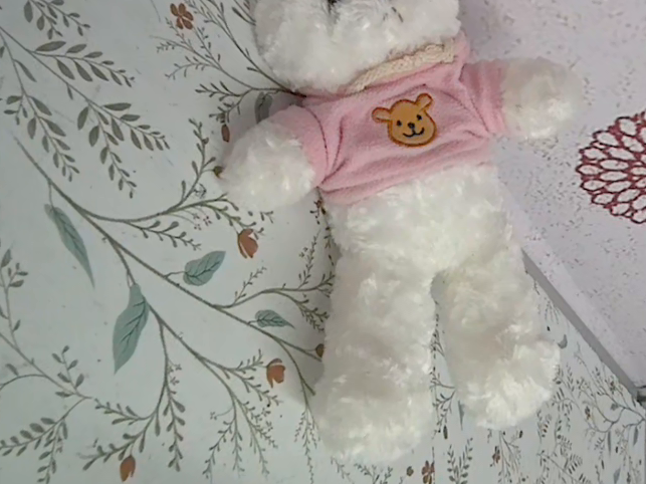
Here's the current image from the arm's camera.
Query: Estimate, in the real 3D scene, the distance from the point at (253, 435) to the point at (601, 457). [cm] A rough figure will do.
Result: 49 centimetres.
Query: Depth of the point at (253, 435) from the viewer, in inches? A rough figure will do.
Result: 15 inches.
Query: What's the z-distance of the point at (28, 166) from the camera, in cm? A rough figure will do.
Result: 32 centimetres.
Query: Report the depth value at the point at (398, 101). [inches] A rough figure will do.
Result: 16 inches.
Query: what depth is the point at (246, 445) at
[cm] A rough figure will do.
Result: 38 centimetres.
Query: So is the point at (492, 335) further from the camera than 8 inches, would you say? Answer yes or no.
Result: Yes.
